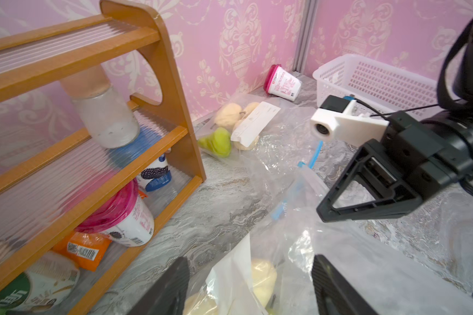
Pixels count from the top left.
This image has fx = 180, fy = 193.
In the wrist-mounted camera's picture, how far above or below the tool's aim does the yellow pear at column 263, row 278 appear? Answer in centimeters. Down 16.7 cm.
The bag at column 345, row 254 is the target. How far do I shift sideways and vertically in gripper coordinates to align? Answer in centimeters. Right 17.4 cm, down 21.1 cm.
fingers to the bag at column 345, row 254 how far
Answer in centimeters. ~32.0 cm.
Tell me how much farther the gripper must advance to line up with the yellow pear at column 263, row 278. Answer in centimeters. ~9.8 cm.
